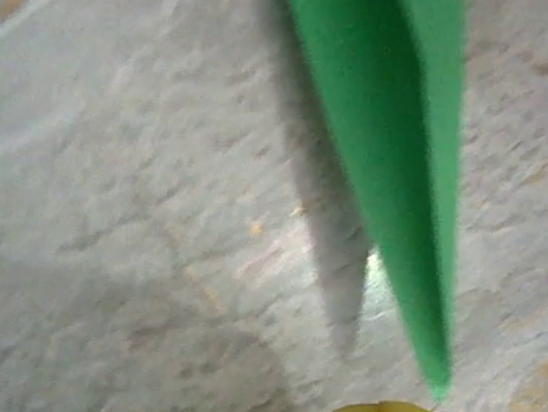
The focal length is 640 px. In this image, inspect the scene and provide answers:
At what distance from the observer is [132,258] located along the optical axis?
84 millimetres

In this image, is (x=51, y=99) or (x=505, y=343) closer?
(x=51, y=99)

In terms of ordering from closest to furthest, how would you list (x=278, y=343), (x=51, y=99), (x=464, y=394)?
(x=51, y=99) < (x=278, y=343) < (x=464, y=394)

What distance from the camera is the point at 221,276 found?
0.09 metres

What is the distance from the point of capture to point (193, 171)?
3.39 inches

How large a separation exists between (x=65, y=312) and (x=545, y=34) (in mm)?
94

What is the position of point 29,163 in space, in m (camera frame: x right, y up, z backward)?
(-0.027, 0.005, -0.077)

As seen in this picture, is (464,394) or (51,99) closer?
(51,99)

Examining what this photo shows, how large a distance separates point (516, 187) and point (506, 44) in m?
0.03

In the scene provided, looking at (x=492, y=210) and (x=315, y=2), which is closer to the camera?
(x=315, y=2)

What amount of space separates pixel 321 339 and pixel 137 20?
0.05m

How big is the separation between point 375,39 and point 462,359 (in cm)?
6.4

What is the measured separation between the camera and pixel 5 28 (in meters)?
0.07

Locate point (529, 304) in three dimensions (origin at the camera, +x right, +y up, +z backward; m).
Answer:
(0.052, -0.020, -0.124)

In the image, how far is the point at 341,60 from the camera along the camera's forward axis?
87 mm

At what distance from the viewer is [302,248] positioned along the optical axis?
0.10 metres

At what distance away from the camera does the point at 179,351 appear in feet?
0.29

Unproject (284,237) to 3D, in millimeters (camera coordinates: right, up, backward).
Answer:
(2, -5, -94)

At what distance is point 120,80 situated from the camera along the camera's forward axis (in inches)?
3.14

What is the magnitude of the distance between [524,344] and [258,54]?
82 mm

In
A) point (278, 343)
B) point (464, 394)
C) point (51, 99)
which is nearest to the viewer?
point (51, 99)

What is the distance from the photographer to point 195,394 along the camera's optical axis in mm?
92

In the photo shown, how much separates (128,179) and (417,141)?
40 mm
